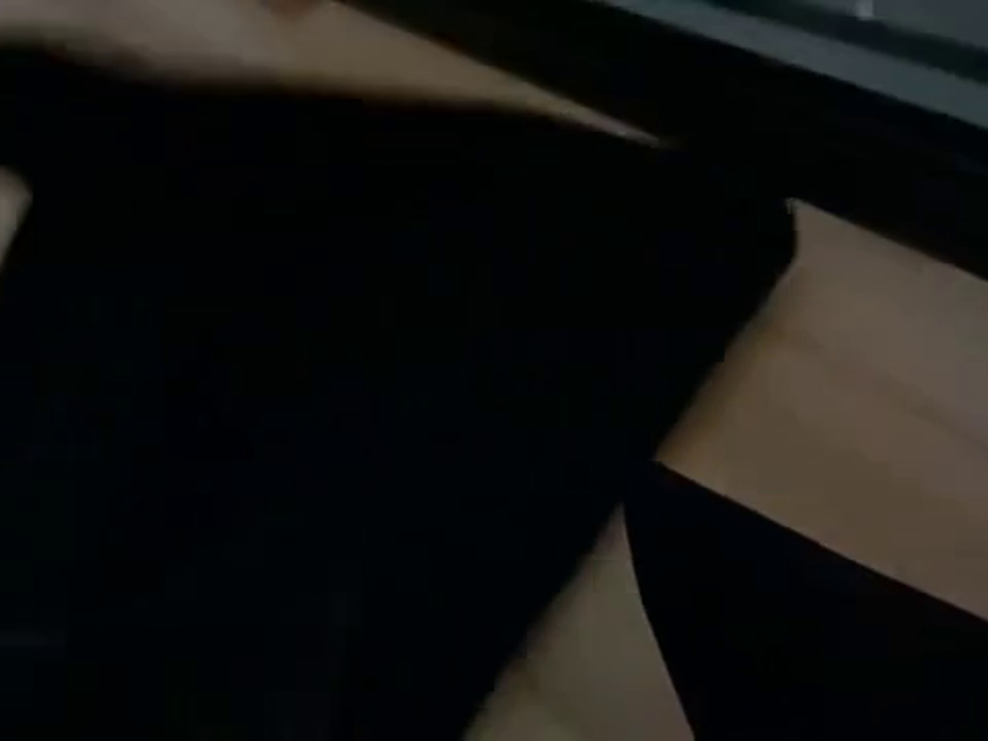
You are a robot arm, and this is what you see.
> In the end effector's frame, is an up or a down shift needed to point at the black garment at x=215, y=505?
down
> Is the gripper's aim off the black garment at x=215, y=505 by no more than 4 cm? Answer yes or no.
no
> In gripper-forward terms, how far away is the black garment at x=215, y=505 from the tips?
54 mm
